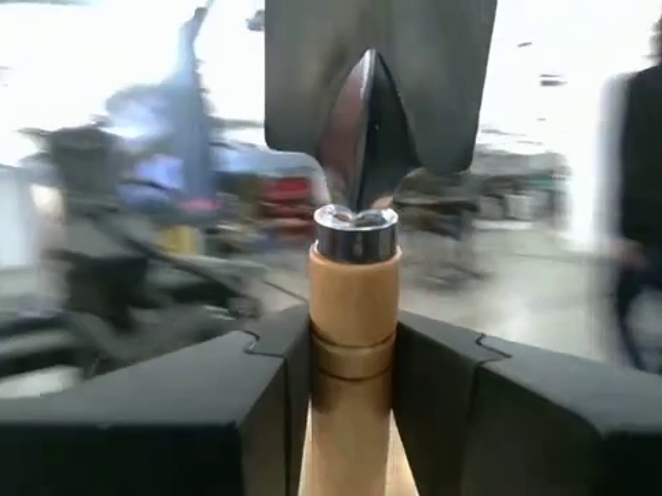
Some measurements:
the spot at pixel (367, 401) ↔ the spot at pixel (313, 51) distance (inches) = 3
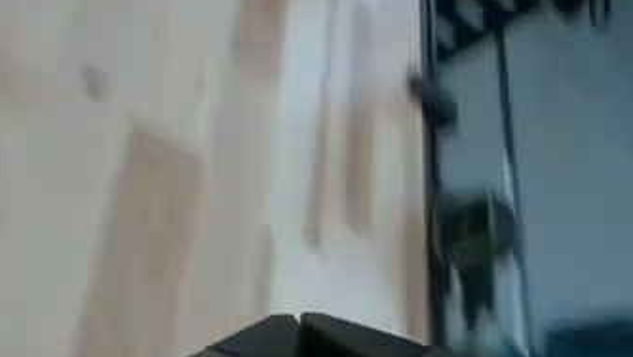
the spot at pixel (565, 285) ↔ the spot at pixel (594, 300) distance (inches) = 7
